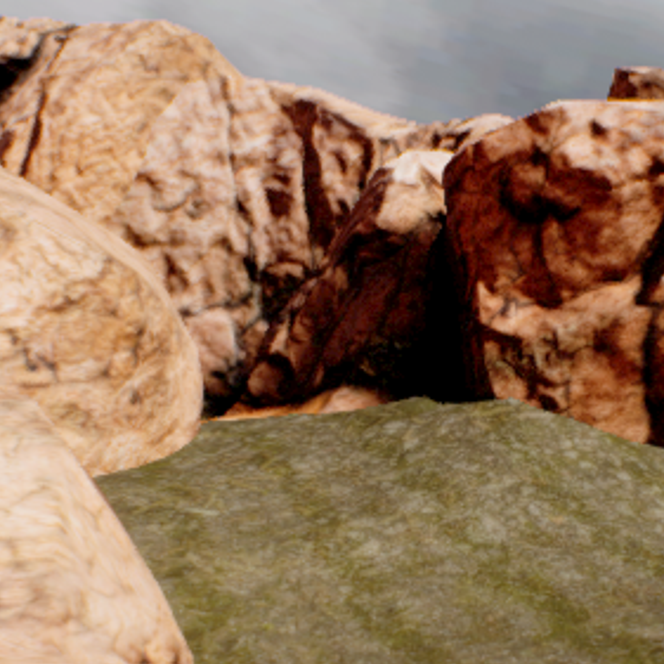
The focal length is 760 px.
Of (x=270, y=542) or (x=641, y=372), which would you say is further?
(x=641, y=372)

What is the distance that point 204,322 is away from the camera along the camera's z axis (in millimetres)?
54224

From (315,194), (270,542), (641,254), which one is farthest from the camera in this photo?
(315,194)

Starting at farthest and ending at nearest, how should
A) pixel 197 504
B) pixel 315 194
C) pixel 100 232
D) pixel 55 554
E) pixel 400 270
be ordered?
pixel 315 194
pixel 400 270
pixel 100 232
pixel 197 504
pixel 55 554

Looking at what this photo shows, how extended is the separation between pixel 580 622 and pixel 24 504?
9757 mm

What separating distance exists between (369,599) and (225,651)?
10.0 ft

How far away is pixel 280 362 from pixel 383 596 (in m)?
23.3

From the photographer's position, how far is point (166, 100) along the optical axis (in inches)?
2483

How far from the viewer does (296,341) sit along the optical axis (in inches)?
1485

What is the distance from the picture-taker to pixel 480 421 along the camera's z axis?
23466mm

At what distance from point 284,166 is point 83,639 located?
47.7 meters

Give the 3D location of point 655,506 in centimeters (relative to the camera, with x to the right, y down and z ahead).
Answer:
(865, 463, 1863)

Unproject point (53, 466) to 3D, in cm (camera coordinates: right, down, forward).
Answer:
(-446, 233, 1353)

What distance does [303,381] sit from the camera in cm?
3589

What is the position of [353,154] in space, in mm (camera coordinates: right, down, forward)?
(1836, -10906, 51058)

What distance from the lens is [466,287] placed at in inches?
1151

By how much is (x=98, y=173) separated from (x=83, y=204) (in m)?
2.45

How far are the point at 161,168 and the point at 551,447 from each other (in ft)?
149

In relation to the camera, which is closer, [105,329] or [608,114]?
[105,329]

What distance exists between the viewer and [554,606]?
14.1 metres

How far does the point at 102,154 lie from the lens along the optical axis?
61.2m

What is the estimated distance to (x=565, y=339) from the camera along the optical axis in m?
23.9
